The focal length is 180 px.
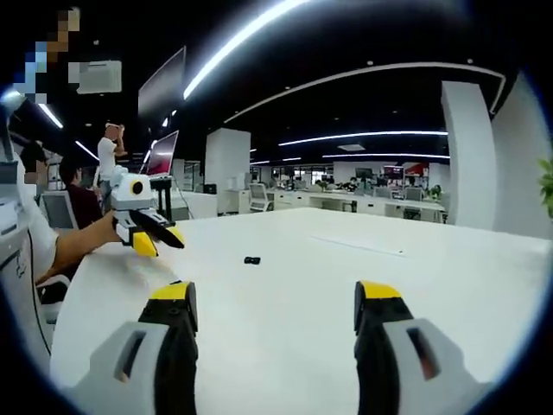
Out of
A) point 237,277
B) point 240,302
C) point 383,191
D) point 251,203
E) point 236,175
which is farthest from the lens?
point 236,175

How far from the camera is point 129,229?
0.203m

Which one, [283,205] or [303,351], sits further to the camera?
[283,205]

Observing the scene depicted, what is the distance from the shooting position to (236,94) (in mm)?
3189

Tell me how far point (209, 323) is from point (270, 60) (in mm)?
3072

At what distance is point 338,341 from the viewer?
0.134 meters

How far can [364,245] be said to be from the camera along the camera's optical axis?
420mm

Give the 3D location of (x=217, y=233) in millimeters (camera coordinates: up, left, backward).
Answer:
(-78, 175, -521)

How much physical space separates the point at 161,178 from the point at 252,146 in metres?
5.043

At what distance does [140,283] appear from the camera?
8.11 inches

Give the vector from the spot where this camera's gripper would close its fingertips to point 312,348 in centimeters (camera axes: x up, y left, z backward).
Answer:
(-7.6, -2.3, -0.1)

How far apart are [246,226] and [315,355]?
20.32 inches

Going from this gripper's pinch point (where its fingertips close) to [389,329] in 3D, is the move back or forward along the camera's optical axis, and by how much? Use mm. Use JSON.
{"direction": "back", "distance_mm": 76}

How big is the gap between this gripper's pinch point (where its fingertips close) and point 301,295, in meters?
0.117

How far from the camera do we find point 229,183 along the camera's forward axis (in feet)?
15.542

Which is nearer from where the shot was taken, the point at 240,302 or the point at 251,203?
the point at 240,302

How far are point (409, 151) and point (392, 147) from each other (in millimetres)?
548

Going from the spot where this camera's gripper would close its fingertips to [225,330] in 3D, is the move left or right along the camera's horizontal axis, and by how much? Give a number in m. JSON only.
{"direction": "left", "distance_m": 0.062}

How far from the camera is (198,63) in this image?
191.2 centimetres

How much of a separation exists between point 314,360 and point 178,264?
11.01 inches

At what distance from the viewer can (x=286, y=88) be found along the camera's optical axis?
2896 millimetres

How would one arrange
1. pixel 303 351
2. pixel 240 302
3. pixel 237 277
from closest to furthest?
pixel 303 351, pixel 240 302, pixel 237 277

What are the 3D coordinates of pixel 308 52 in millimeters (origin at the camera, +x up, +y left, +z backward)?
(2183, -467, -1852)

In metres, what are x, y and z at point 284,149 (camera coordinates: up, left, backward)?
(1.711, -0.263, -5.215)

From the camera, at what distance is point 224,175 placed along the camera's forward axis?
482.5 cm

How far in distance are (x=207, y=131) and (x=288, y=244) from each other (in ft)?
18.576
